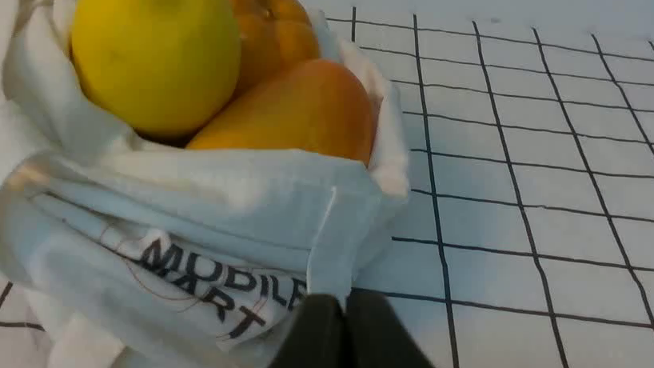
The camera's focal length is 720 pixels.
distance from camera to point x=211, y=15? Give it in mm.
281 millimeters

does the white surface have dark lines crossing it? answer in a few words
yes, in a grid pattern

The spot at x=153, y=42 or point x=381, y=86: which one is nearer the camera?
The spot at x=153, y=42

how far is point x=381, y=86 from point x=211, y=15 in real life
Give it in mm.
115 millimeters

Distance from the spot at x=153, y=42 to the bag at x=177, y=202? Give it in mm.
61 millimeters

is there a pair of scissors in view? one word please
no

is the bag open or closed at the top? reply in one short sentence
the bag is open at the top.

